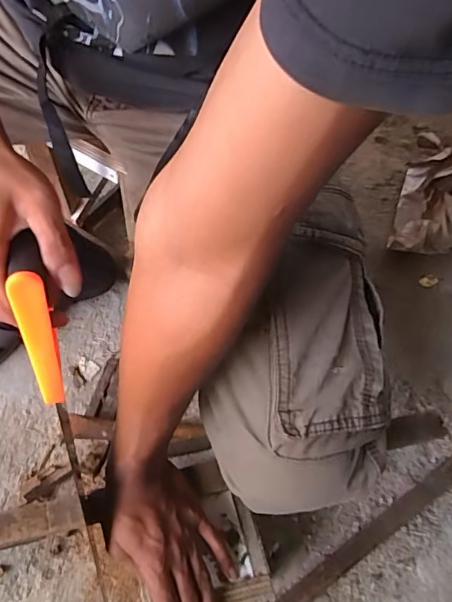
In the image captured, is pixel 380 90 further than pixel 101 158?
No

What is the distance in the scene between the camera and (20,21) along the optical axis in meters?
0.435

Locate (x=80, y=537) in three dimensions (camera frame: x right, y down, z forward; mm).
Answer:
(-171, 277, 528)

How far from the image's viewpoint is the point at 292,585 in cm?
53.3

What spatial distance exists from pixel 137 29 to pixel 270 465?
12.06 inches

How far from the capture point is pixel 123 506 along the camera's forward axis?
0.399 m

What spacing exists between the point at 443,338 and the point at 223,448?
1.508 feet

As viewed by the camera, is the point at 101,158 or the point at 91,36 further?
the point at 101,158

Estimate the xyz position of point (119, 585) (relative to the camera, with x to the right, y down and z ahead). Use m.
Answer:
(-0.119, 0.315, 0.503)

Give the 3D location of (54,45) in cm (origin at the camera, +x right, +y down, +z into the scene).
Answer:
(-14.9, -21.7, 40.9)

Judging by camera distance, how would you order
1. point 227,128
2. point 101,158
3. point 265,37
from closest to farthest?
point 265,37, point 227,128, point 101,158

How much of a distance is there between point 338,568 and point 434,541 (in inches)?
4.39

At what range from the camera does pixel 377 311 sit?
414mm

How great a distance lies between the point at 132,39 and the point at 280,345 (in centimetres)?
23.2

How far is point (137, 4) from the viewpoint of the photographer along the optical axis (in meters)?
0.268

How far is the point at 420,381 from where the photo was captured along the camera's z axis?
0.695 meters

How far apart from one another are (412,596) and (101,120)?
0.574m

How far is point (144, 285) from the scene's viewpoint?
28.2 centimetres

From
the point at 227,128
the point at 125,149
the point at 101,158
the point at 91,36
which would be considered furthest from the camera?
the point at 101,158

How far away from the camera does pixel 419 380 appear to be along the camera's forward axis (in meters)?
0.696

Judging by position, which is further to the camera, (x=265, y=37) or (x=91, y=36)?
(x=91, y=36)

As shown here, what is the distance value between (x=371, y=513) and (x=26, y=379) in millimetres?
455

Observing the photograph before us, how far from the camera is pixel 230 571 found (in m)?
0.441
